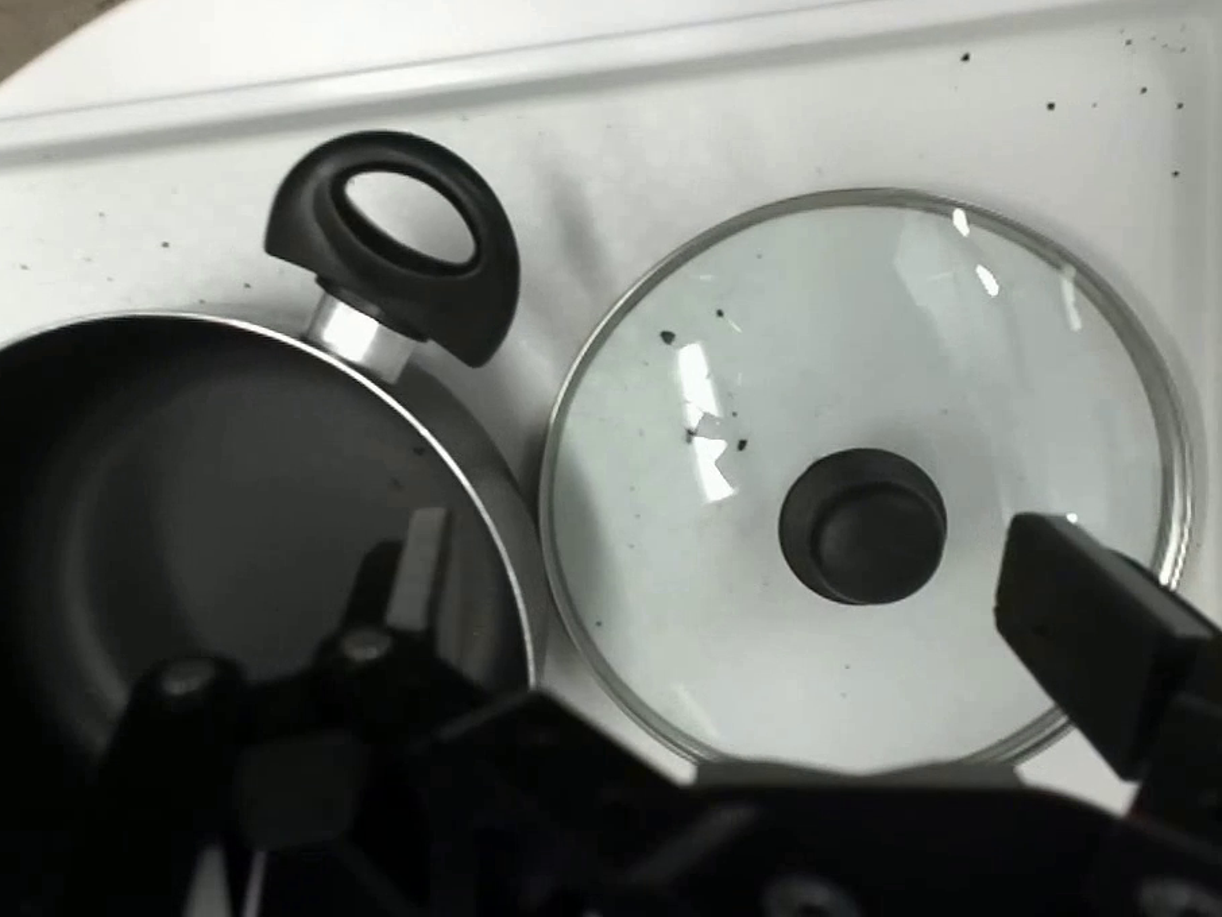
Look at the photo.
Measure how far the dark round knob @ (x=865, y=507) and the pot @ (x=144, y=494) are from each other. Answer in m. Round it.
Around 0.30 m, point to point.

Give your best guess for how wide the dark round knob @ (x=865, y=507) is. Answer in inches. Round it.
The dark round knob @ (x=865, y=507): about 2 in.

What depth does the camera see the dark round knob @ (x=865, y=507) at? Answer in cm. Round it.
Roughly 35 cm from the viewpoint.

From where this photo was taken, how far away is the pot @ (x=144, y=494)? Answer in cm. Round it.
It's about 44 cm away.

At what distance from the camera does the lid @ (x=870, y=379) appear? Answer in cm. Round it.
It's 39 cm away.

